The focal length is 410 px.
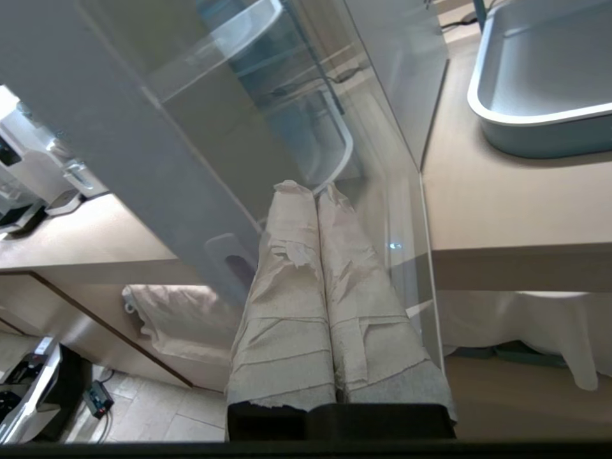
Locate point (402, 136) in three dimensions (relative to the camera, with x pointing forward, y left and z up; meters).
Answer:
(0.553, -0.125, 0.121)

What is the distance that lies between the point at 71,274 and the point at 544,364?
1.159 metres

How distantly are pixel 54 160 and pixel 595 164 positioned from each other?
141.1 centimetres

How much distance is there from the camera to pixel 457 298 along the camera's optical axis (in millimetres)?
778

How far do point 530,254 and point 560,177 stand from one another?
0.347 ft

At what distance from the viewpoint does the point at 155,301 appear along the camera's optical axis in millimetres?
1380

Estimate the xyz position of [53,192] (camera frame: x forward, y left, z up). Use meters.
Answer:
(1.453, 0.924, 0.136)

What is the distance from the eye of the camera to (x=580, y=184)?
47.2 cm

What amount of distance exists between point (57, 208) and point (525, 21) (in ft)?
4.648

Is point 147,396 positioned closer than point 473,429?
No

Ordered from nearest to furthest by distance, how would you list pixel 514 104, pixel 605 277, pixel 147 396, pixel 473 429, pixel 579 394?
pixel 605 277 < pixel 514 104 < pixel 579 394 < pixel 473 429 < pixel 147 396

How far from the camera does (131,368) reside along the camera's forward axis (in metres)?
1.860

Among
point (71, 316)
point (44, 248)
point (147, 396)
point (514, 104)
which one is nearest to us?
point (514, 104)

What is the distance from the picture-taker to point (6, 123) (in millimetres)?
1189

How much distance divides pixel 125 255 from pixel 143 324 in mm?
711

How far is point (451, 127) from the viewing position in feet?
2.134

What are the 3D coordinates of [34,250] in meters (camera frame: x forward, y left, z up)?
(1.297, 0.891, -0.070)

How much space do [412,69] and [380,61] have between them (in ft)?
0.370

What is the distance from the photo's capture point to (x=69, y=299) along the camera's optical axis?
1.333 meters

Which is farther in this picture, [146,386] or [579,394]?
[146,386]

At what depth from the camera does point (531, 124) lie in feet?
1.615

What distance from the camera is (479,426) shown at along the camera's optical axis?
91.9 centimetres
